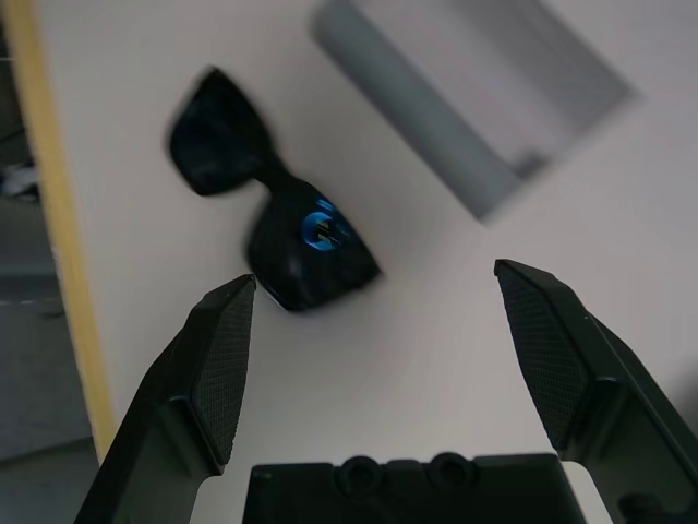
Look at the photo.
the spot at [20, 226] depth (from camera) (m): 0.37
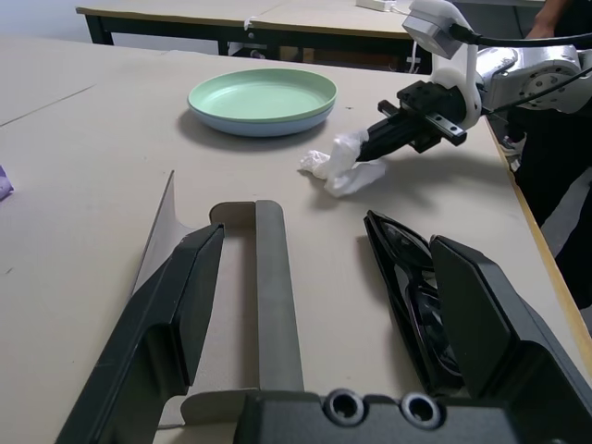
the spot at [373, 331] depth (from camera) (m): 0.23
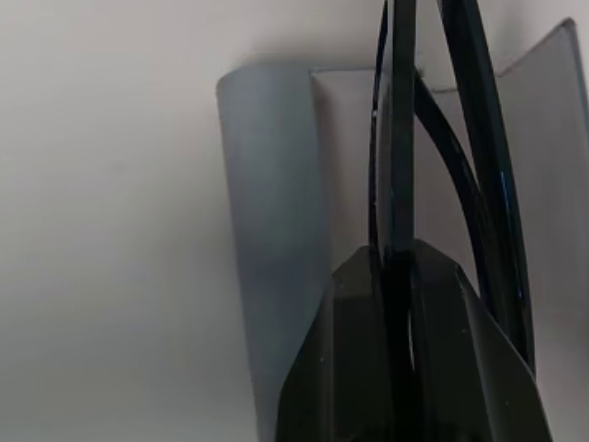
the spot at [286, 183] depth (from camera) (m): 0.17
